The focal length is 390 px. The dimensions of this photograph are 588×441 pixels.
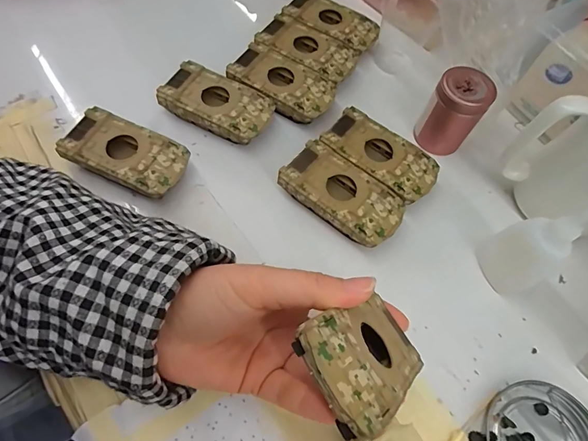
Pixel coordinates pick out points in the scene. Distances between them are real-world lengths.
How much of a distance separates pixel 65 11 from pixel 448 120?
41.9 centimetres

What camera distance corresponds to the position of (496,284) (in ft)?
0.982

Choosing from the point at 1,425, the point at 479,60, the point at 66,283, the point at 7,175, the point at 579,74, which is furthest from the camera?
the point at 479,60

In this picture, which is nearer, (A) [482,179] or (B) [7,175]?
(B) [7,175]

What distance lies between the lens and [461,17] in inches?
13.09

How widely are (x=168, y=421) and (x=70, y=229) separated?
0.433 ft

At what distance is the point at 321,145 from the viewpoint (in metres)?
0.320

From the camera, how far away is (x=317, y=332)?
0.160m

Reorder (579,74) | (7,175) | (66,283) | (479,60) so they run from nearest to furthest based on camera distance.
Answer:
(66,283) → (7,175) → (579,74) → (479,60)

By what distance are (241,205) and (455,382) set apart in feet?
0.670

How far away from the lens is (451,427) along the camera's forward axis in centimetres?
25.7

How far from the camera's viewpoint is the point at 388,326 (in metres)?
0.217

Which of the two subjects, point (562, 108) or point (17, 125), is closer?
point (562, 108)

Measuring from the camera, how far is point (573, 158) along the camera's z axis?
0.930ft

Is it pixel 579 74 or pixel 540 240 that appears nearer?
pixel 540 240

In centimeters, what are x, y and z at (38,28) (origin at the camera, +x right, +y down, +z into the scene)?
(-29.0, -21.8, 42.9)

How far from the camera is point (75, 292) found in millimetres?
179

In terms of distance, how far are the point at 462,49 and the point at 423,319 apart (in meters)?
0.247

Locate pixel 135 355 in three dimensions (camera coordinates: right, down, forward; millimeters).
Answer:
(-71, 60, 171)

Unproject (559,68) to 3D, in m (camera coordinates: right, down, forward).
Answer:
(0.226, -0.130, 0.333)

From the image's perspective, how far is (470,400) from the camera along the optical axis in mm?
266

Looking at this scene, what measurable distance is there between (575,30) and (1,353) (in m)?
0.483

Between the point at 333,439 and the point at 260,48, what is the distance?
1.084 feet
